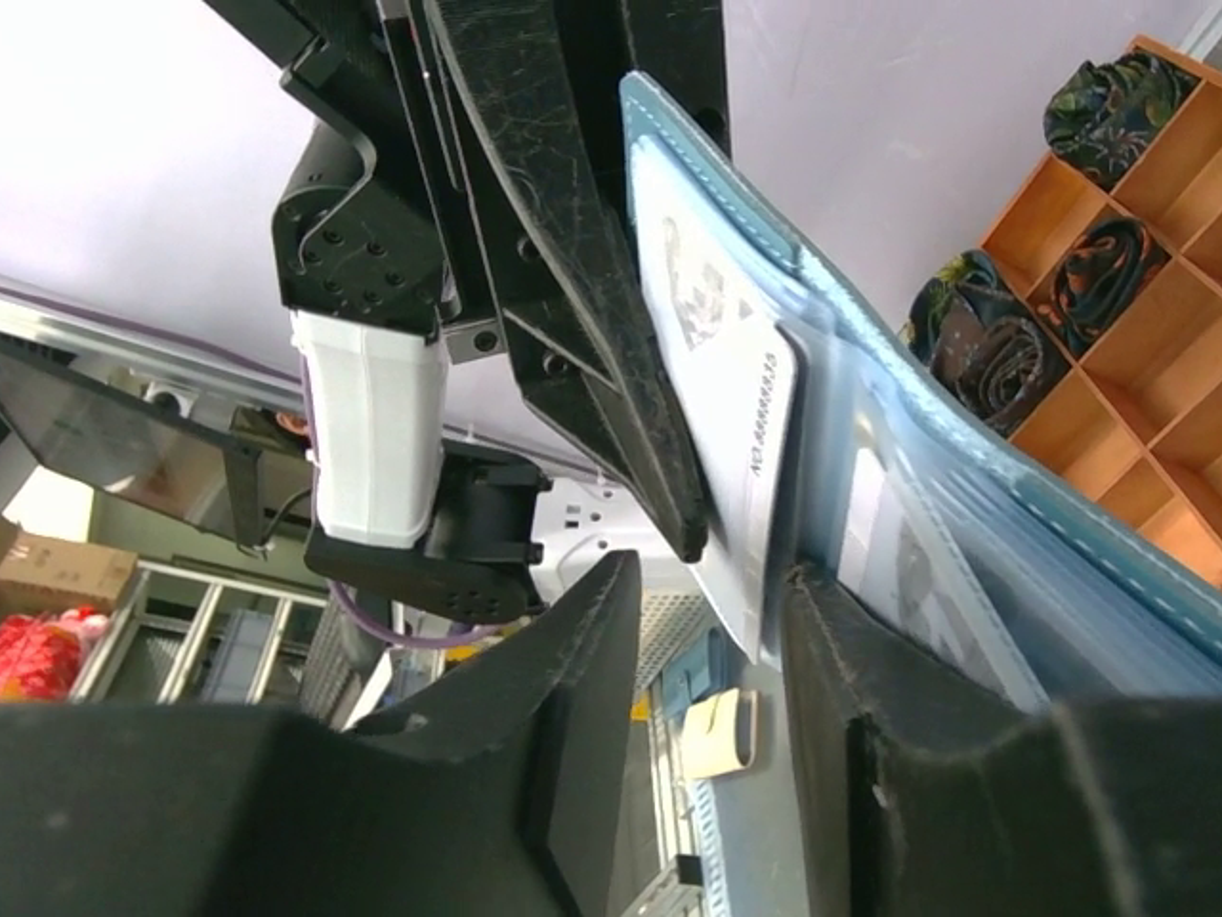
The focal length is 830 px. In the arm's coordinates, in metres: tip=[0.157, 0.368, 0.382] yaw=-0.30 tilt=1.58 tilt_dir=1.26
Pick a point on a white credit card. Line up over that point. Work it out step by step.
White credit card: pixel (728, 352)
Spot straight below the gripper: (728, 577)
Gap right in the image ~ 0.039 m
Gap up in the image ~ 0.011 m
Image right, in the arm's axes = (cos(yaw), sin(yaw)) = (cos(-0.30), sin(-0.30)) = (0.955, -0.296)
Image up, in the arm's axes = (-sin(yaw), cos(yaw)) = (0.296, 0.955)
Move = gap right * image right + gap up * image up = 0.039 * (0.955, -0.296) + 0.011 * (0.296, 0.955) = (0.041, -0.001) m
Target = tip + move = (0.157, 0.368) + (0.041, -0.001) = (0.198, 0.367) m
Distance to move = sqrt(0.041**2 + (-0.001)**2) = 0.041 m
Lined up before the move (within 0.02 m)? 0.041 >= 0.02, so no
